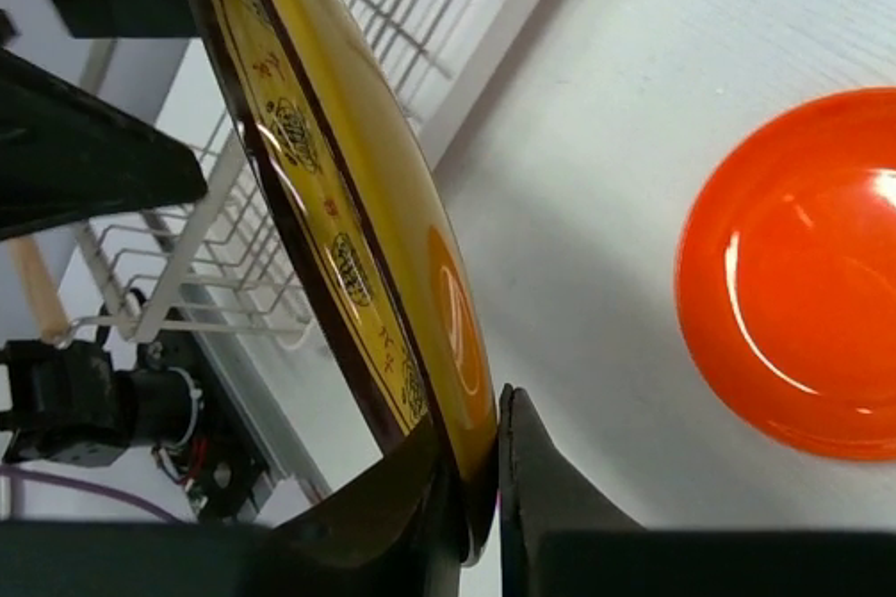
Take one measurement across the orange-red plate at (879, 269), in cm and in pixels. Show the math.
Physical size ≈ 14.9 cm
Edge pixels: (879, 89), (879, 458)
Size in the image = 458 − 89 = 369 px
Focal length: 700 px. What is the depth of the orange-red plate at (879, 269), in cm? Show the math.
Depth = focal length × physical size / size in the image = 700 × 14.9 / 369 = 28.3 cm
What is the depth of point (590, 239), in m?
0.38
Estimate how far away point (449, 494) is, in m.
0.10
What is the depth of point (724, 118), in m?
0.34
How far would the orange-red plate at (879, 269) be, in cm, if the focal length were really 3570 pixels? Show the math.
Depth = focal length × physical size / size in the image = 3570 × 14.9 / 369 = 144.2 cm
